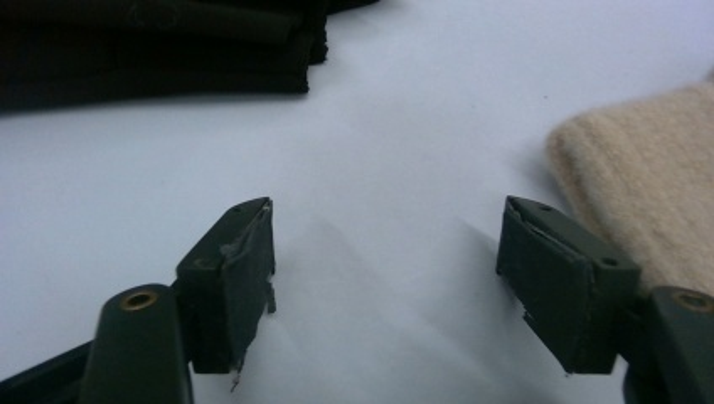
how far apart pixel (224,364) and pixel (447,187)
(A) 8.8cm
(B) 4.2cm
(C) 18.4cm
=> (A) 8.8cm
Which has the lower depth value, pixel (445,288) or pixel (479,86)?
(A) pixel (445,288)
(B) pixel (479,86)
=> (A) pixel (445,288)
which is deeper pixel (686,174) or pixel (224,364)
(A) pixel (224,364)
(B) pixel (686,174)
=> (B) pixel (686,174)
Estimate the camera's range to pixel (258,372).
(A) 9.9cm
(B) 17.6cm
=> (A) 9.9cm
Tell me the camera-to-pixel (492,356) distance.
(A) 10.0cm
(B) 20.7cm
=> (A) 10.0cm
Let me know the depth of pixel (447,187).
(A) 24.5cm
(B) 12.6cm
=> (B) 12.6cm
